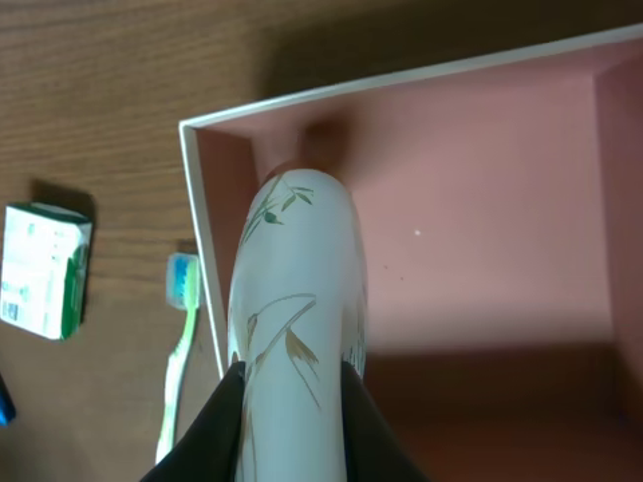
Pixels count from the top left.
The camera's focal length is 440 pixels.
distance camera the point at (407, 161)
255mm
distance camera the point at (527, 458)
229mm
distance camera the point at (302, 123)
255mm
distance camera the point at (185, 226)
287mm
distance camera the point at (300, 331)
86mm
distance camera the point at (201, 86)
272mm
